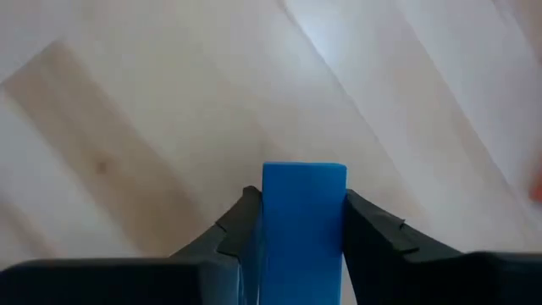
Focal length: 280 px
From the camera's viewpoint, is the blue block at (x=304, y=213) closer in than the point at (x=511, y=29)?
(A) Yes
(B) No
(A) Yes
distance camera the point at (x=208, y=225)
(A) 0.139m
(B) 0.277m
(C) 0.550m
(A) 0.139m
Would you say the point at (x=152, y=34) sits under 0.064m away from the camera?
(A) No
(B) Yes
(A) No
